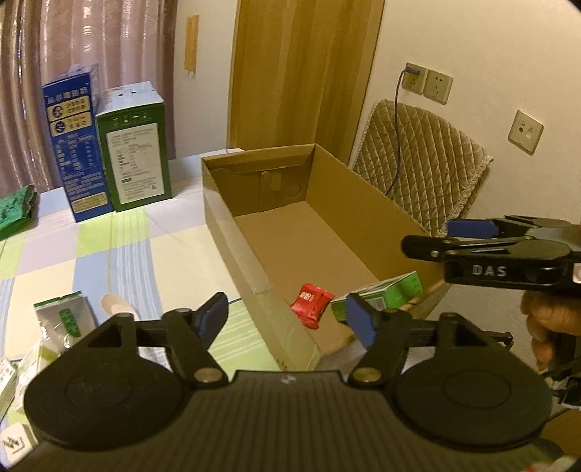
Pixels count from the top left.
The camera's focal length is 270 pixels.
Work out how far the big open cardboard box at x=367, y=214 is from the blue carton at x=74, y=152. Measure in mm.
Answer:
Approximately 507 millimetres.
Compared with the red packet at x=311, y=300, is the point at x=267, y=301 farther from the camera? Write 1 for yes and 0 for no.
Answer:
0
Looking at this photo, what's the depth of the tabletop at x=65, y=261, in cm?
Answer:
Approximately 34.9 centimetres.
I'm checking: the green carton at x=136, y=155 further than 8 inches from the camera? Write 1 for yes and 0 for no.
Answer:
1
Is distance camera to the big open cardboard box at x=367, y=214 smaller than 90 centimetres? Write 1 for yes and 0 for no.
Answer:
1
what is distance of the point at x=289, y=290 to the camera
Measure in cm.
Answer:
Approximately 38.6 centimetres.
